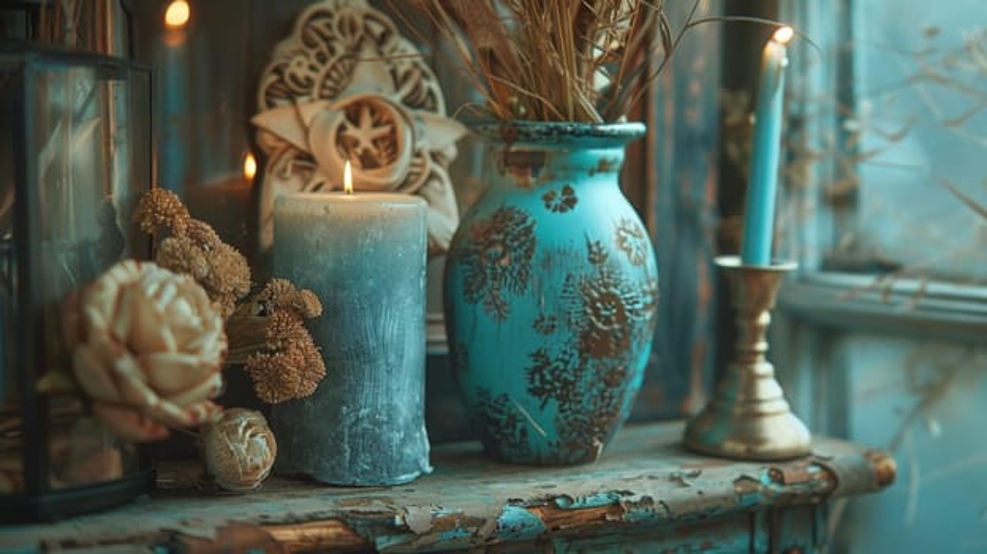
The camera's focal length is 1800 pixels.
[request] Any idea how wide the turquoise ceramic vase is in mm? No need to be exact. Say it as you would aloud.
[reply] one hundred fourteen millimetres
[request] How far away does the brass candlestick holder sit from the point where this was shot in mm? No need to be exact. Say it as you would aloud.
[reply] one thousand forty-seven millimetres
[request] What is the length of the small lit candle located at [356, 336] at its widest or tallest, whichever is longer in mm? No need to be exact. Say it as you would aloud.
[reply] one hundred sixty-eight millimetres
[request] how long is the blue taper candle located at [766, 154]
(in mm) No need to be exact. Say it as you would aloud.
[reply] one hundred thirty-seven millimetres
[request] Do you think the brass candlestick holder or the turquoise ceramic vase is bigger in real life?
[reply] the turquoise ceramic vase
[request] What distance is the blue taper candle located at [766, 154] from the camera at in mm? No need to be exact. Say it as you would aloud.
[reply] one thousand twenty-seven millimetres
